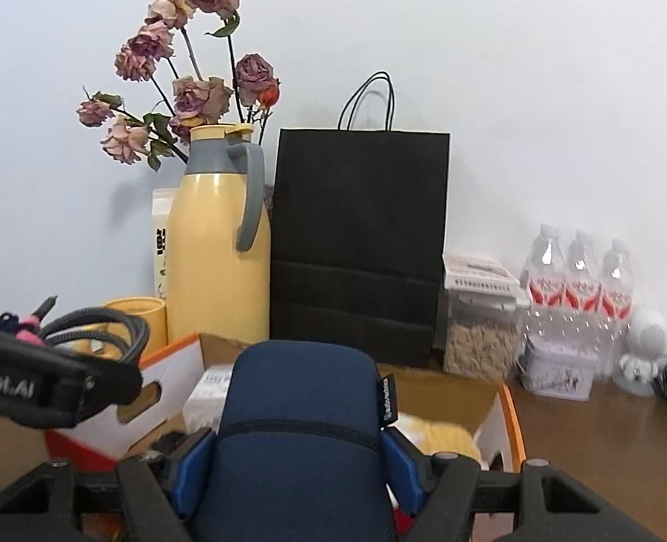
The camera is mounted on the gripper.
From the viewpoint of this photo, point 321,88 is 673 mm away.
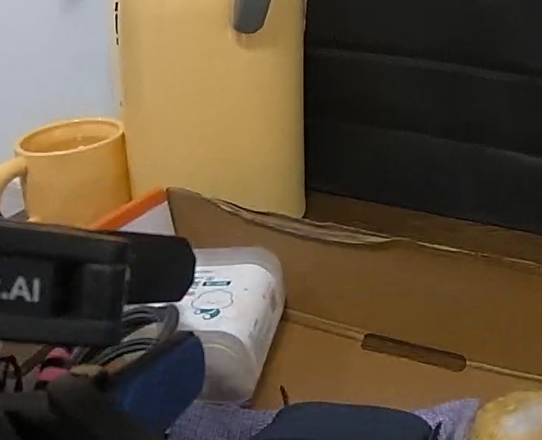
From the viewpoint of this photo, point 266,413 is 248 mm away.
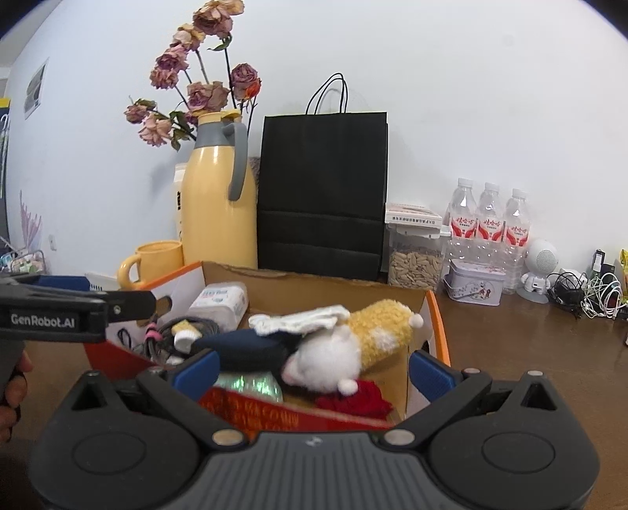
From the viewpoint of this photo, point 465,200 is 526 mm away.
